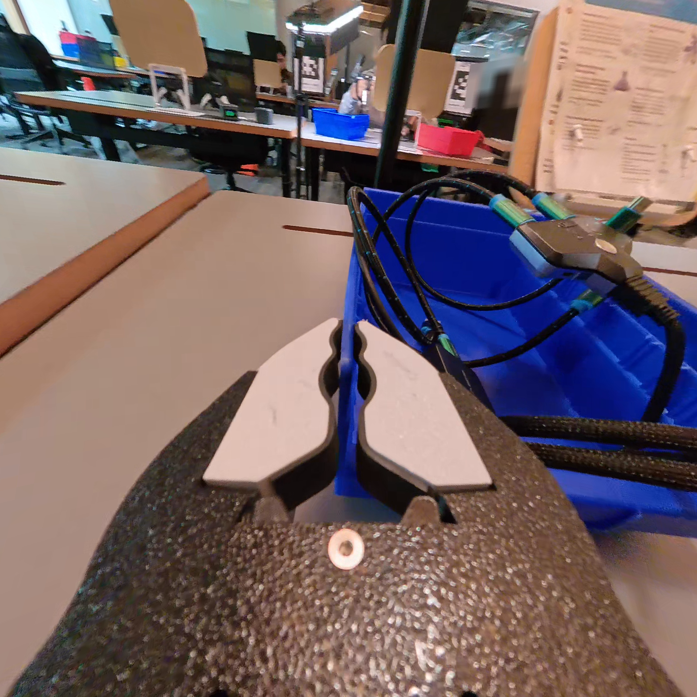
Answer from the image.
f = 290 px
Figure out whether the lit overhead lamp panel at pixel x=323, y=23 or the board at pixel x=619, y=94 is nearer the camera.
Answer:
It looks like the board is nearer.
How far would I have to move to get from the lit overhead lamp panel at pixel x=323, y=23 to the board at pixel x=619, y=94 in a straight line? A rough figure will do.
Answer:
Around 1.3 meters.
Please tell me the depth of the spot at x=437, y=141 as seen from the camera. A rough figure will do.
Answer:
I'd say 1.6 meters.
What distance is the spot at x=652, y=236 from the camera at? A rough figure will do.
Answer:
Close to 3.4 meters.
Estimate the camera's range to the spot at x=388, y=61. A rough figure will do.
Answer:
The spot at x=388, y=61 sits about 1.3 meters away.
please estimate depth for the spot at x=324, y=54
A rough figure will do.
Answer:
1.2 meters from the camera.
